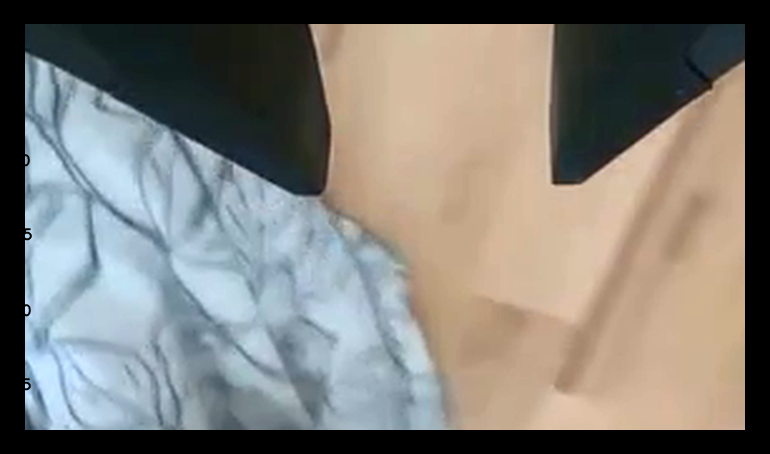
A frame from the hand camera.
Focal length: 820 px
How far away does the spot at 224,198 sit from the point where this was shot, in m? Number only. 0.273
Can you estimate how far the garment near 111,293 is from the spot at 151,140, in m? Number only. 0.050
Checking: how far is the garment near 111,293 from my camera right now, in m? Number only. 0.268
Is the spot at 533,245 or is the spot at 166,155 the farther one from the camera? spot at 533,245
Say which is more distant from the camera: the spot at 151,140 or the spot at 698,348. spot at 698,348
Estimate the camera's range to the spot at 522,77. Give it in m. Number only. 0.277
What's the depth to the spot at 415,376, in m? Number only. 0.318
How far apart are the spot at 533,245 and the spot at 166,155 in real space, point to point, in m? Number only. 0.130
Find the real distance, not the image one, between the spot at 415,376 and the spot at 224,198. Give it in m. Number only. 0.103
